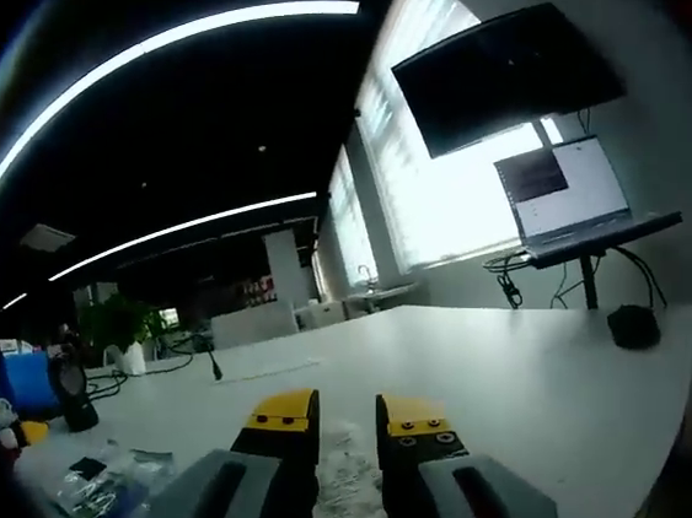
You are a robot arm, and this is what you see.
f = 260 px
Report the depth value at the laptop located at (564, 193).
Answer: Roughly 18.1 inches.
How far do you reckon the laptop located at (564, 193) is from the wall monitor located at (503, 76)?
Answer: Roughly 14.9 inches.
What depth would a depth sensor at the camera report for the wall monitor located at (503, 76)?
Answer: Roughly 19.9 inches.
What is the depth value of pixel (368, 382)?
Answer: Roughly 13.8 inches.
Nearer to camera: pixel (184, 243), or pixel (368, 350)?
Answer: Pixel (368, 350).
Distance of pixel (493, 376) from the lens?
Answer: Roughly 9.7 inches.
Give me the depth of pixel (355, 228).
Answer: Roughly 146.9 inches.
